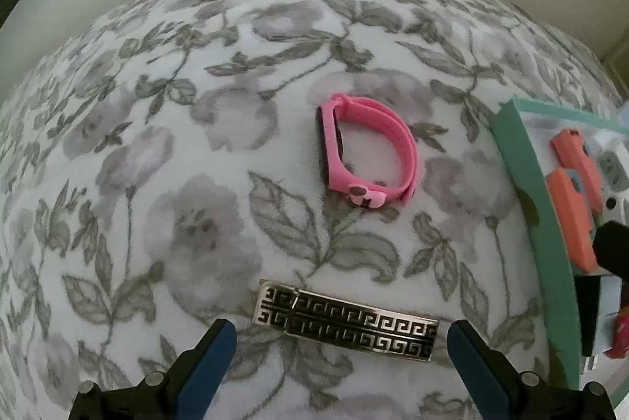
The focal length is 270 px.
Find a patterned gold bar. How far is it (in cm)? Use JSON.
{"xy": [293, 311], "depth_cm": 10.8}
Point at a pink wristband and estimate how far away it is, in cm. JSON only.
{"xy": [364, 111], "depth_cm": 13.3}
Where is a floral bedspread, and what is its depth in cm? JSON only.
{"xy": [153, 173], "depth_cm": 13.0}
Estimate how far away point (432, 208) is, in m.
0.138
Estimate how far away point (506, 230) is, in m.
0.139
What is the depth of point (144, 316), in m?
0.114
